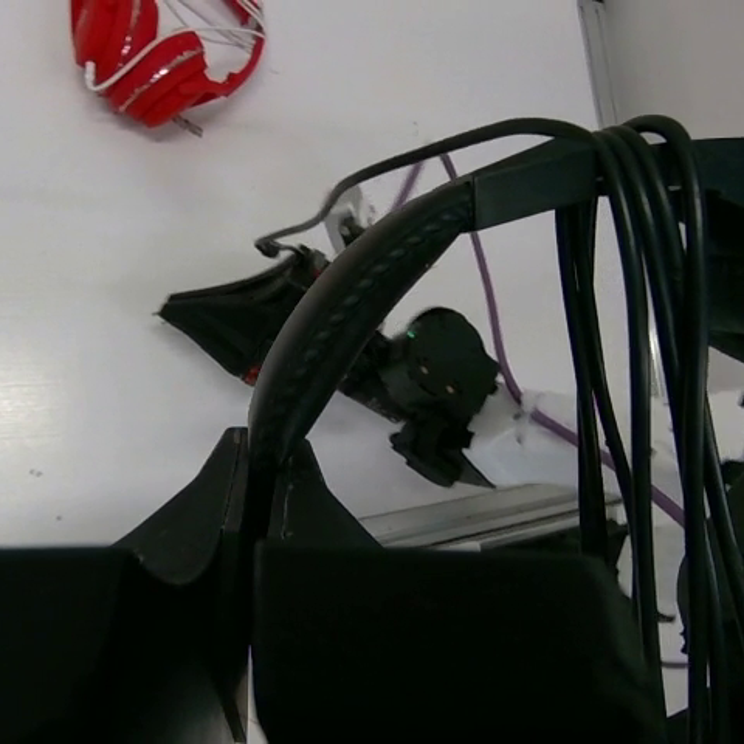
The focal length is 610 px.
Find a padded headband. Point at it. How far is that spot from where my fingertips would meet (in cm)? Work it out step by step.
Where the fingertips would meet: pixel (269, 445), depth: about 14.9 cm
Padded headband: pixel (347, 303), depth: about 11.0 cm
Ahead = object depth - fingertip depth = 11.0 - 14.9 = -3.9 cm
Right of the fingertips: about 1.6 cm
Down from the fingertips: about -3.0 cm
Total distance = sqrt(ahead^2 + right^2 + down^2) = sqrt((-3.9)^2 + 1.6^2 + (-3.0)^2) = 5.2 cm
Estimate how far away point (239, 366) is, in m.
0.484
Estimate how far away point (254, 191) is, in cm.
58.4
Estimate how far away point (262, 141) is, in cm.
59.5
